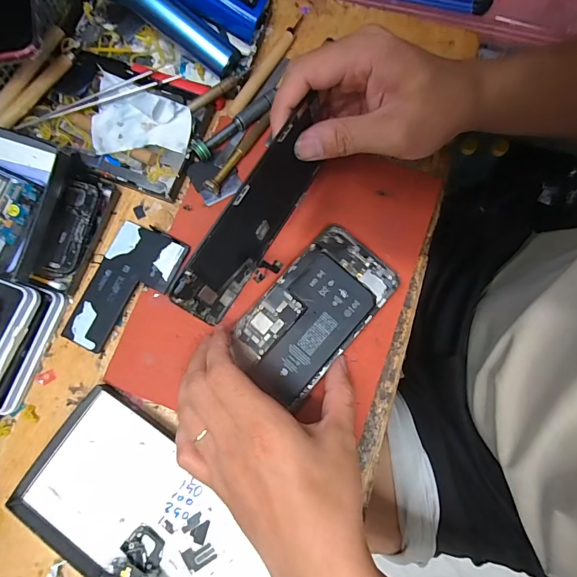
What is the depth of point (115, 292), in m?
0.299
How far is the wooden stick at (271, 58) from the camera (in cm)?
34.6
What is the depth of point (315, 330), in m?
0.293
